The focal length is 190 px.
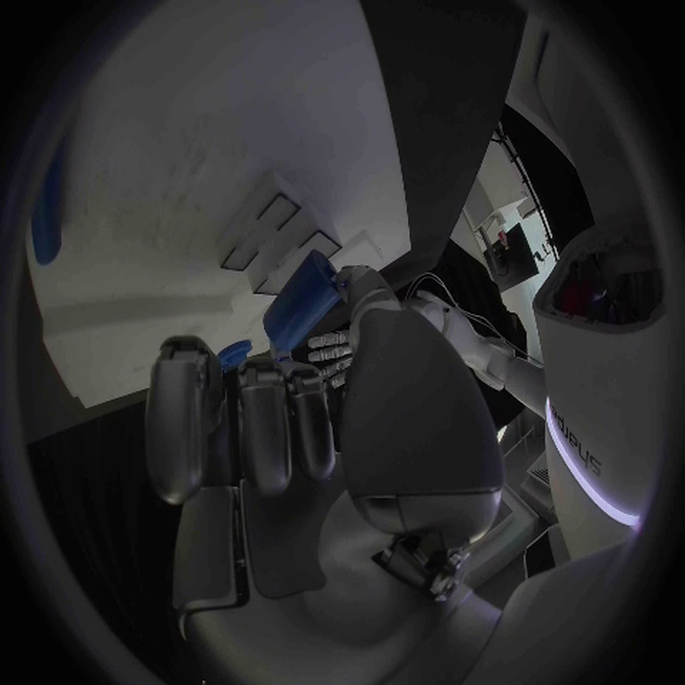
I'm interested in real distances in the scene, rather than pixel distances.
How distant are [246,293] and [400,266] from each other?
12.45 inches

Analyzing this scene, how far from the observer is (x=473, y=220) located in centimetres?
116.7

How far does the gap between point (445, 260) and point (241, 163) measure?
1.503 metres

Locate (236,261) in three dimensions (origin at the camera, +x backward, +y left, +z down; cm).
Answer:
(-10.6, 6.3, -4.0)

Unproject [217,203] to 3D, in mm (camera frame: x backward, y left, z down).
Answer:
(-75, 59, -55)

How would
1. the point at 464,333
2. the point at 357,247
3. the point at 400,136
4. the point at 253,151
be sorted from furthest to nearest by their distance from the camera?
the point at 464,333
the point at 357,247
the point at 400,136
the point at 253,151

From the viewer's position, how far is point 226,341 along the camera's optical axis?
248 millimetres

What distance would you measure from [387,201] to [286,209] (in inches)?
4.08

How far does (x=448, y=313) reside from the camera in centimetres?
44.1

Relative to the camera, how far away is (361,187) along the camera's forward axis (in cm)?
12.1

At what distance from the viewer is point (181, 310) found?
0.116m

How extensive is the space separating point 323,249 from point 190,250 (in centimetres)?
9.0

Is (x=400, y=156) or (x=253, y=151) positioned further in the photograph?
(x=400, y=156)

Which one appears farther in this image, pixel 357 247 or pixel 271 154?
pixel 357 247

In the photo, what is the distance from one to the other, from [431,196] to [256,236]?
0.186 meters

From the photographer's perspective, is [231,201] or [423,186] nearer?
[231,201]

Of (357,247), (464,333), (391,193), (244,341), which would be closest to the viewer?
(391,193)

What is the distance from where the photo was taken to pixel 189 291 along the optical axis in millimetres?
118

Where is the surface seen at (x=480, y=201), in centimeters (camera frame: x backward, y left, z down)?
(-103.9, -104.8, -82.3)

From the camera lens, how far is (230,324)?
0.685 feet

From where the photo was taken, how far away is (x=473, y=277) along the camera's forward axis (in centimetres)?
118.8

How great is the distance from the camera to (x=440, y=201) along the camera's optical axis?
0.195 m

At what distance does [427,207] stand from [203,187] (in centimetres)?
22.5
